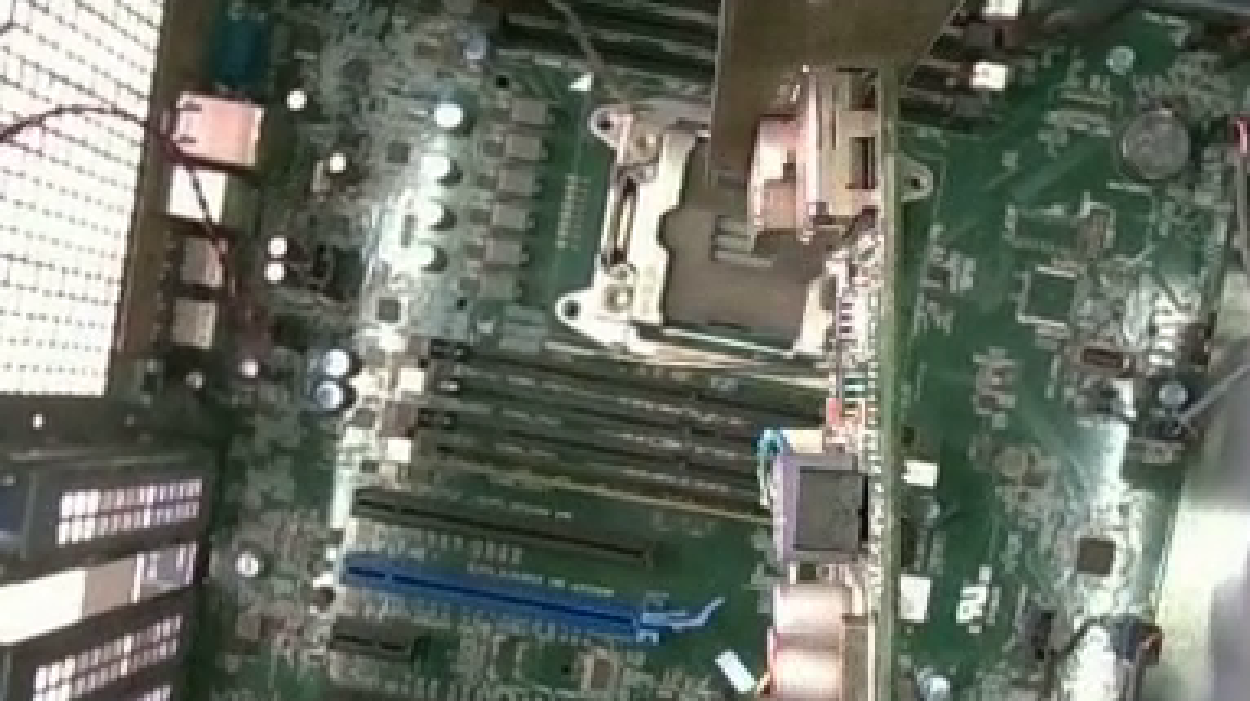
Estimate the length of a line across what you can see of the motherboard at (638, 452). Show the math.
Physical span: about 28.8 cm
Edge pixels: (213, 392), (1166, 528)
Span in pixels = sqrt((1166 - 213)^2 + (528 - 392)^2) = 963 px
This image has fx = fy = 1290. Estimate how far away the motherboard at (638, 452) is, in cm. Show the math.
Distance = focal length * physical span / span in pixels = 1290 * 28.8 / 963 = 38.6 cm
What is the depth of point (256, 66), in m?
0.374
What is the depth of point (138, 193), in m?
0.344
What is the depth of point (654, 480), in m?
0.384
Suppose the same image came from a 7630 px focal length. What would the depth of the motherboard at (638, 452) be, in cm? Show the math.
Distance = focal length * physical span / span in pixels = 7630 * 28.8 / 963 = 228.2 cm
